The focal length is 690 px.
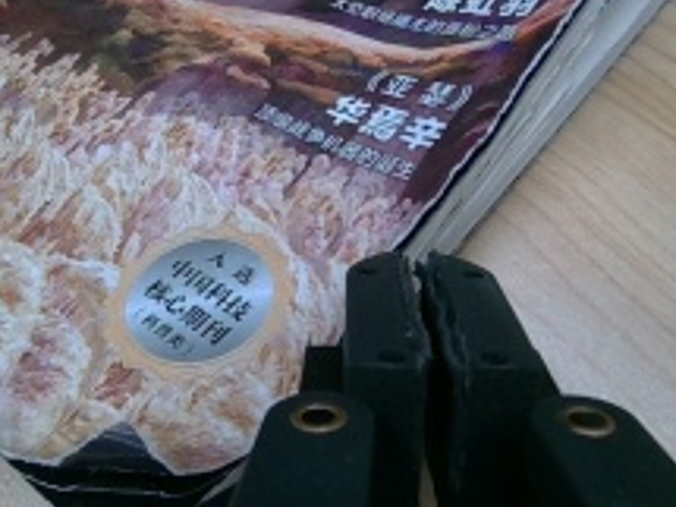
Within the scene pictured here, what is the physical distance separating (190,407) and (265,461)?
0.040 meters

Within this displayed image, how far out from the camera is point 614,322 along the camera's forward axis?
0.121 m

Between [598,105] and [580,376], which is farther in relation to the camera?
[598,105]

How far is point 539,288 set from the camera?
130 mm

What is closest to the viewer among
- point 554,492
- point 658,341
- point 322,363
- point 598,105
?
point 554,492

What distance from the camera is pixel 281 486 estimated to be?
0.061 m

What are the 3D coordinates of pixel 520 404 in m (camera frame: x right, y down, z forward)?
(0.020, 0.017, 0.074)

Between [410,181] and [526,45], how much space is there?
0.130ft

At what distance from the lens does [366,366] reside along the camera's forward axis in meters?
0.076

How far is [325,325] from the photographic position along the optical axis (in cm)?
10.5

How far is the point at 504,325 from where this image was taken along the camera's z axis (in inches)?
3.23

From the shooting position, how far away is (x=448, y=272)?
3.76 inches

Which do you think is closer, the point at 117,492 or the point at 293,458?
the point at 293,458

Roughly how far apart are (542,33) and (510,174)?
31mm

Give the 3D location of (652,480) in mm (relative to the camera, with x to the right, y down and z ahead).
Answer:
(28, 20, 60)

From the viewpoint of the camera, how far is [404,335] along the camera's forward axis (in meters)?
0.081

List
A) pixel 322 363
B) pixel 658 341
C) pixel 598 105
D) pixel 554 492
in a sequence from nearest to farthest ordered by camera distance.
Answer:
pixel 554 492, pixel 322 363, pixel 658 341, pixel 598 105

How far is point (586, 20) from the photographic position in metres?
0.147

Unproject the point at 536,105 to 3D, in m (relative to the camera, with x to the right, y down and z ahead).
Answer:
(0.041, -0.030, 0.142)

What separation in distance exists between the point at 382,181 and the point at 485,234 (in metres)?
0.024

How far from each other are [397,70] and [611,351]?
0.245 feet
